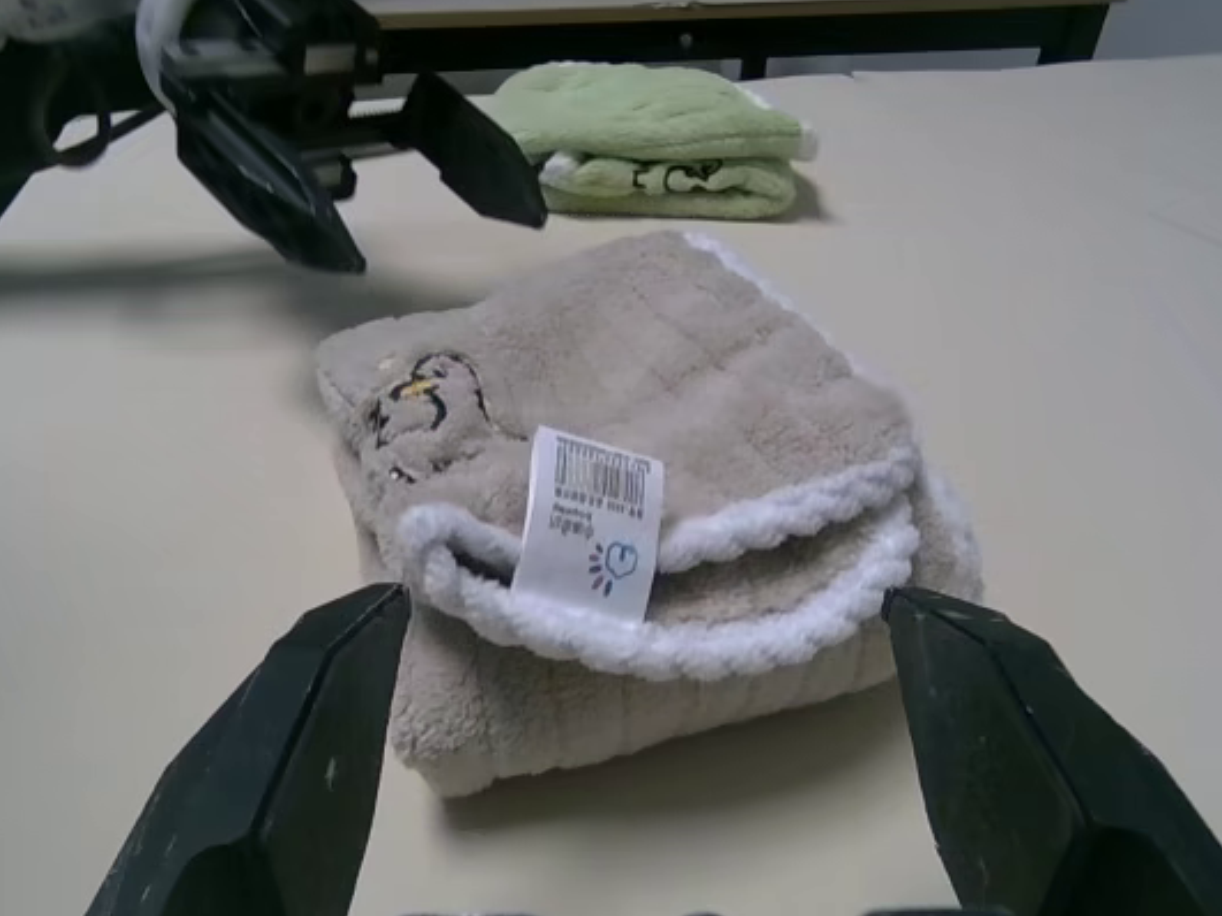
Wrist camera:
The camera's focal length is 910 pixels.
* **the white tag at (590,514) depth from viewpoint:** 159 mm
* **object width the white tag at (590,514):** 24 mm
